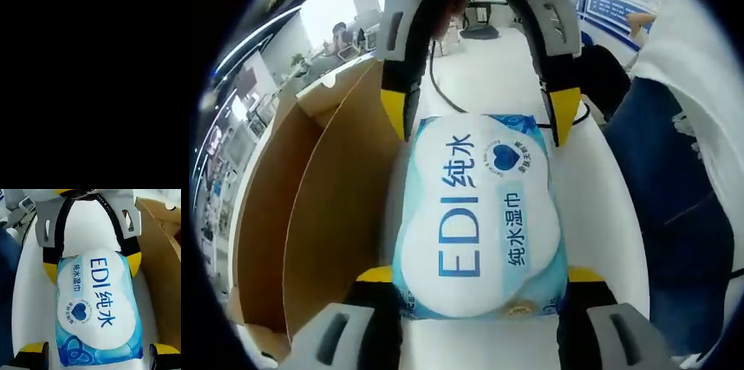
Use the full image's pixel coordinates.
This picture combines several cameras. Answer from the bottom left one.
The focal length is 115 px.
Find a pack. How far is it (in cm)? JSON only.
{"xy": [98, 308], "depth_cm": 10.4}
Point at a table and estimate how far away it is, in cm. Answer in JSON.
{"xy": [38, 313], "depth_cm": 16.9}
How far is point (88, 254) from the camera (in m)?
0.129
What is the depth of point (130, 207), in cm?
9.2
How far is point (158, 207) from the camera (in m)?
0.144
